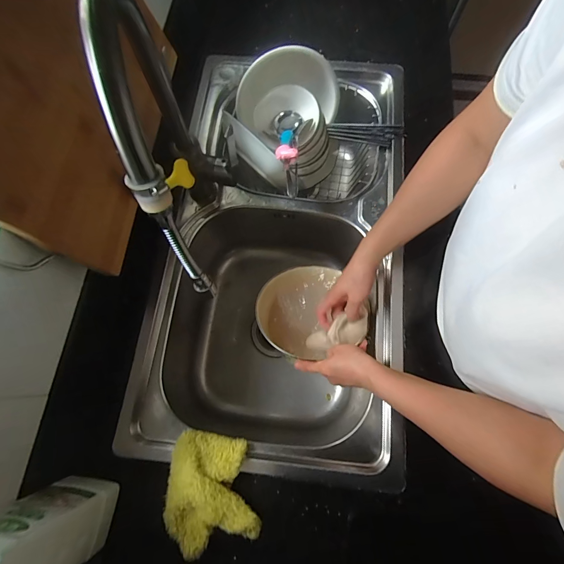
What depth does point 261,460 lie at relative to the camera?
0.443m

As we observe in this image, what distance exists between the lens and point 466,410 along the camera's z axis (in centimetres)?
33.4

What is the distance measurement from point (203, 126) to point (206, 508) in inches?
25.03

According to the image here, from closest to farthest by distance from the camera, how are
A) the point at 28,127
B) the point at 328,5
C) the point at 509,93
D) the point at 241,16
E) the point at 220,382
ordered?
the point at 509,93 → the point at 28,127 → the point at 220,382 → the point at 241,16 → the point at 328,5

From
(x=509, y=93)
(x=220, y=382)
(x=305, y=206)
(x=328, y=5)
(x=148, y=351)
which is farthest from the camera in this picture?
(x=328, y=5)

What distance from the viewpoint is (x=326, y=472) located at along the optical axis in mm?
438

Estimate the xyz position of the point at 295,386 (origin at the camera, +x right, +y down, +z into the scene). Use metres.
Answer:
(0.027, 0.215, 0.658)

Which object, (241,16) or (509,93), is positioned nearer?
(509,93)

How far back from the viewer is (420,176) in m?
0.405

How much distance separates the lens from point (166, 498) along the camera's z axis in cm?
41.5

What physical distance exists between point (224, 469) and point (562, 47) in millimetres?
525

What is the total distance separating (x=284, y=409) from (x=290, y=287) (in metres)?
0.241

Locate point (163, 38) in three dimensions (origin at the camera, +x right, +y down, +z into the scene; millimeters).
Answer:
(-188, -385, 507)

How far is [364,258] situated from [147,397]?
0.384 meters

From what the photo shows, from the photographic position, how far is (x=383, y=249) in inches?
17.89

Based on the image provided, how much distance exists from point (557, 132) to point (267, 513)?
1.627 ft

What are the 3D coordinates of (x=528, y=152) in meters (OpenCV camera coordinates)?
(0.190, -0.100, 0.247)

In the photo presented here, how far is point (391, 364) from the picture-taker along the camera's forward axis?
487 mm

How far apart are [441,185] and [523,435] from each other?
0.281m

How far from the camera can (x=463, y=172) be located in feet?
1.249

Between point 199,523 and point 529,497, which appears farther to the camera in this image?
point 199,523

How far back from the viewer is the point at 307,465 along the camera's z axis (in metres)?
0.443

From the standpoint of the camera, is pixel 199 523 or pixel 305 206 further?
pixel 305 206
